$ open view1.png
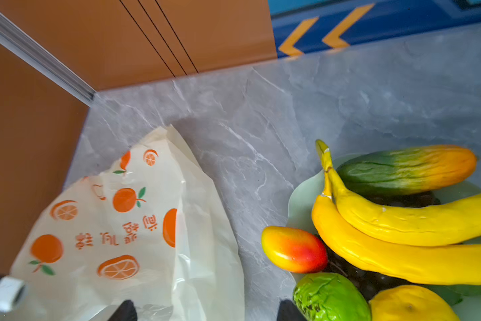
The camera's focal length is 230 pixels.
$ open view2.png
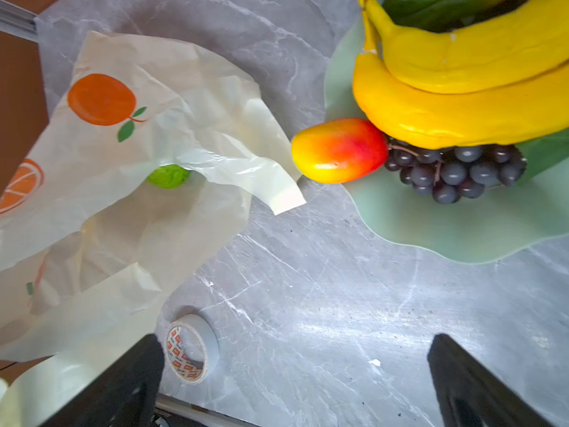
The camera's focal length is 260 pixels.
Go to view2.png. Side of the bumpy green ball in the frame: left.
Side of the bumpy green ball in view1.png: right.
